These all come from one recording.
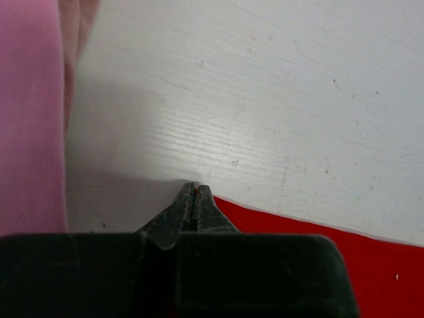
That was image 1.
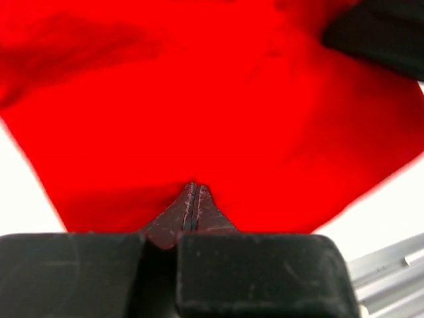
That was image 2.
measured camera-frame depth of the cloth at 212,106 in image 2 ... 154 millimeters
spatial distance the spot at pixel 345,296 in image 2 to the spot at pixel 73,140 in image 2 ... 136 millimeters
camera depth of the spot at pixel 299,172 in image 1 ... 171 millimeters
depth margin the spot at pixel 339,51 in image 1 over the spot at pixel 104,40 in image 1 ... 39 millimeters
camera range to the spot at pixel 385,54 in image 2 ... 140 millimeters
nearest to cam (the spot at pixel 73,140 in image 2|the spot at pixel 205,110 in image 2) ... the spot at pixel 73,140 in image 2
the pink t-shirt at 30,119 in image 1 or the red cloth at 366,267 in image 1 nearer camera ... the pink t-shirt
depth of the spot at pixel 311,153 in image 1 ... 172 millimeters
